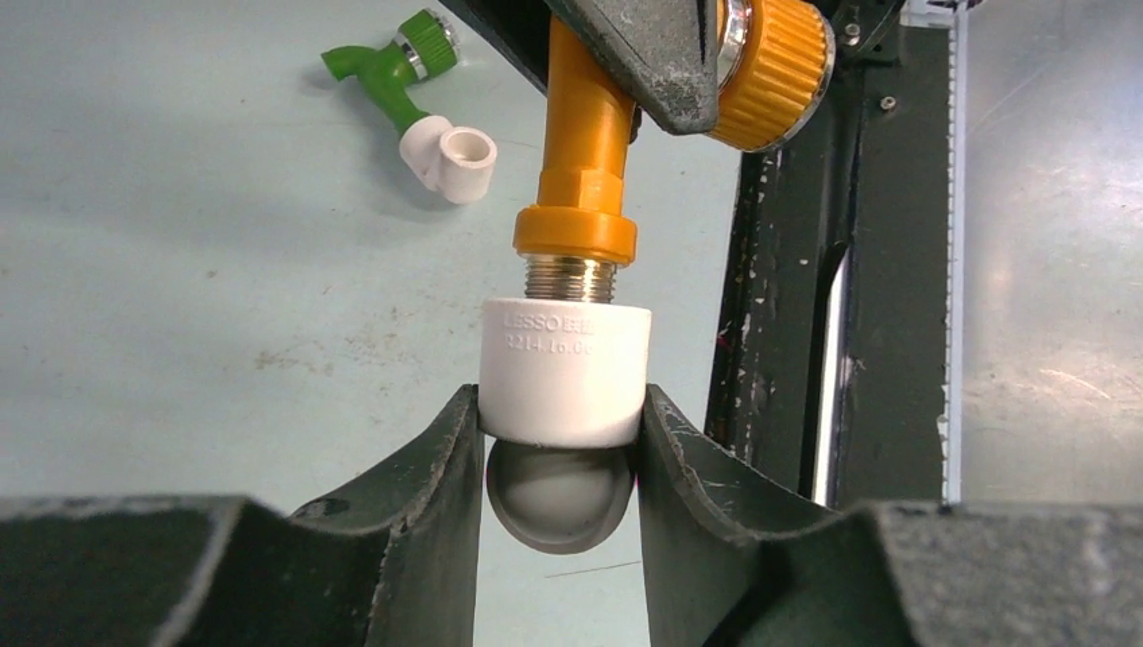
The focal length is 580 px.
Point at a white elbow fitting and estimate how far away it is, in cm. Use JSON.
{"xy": [446, 151], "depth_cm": 32.8}
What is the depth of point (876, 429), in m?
0.327
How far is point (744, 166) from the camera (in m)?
0.382
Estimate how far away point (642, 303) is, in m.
0.356
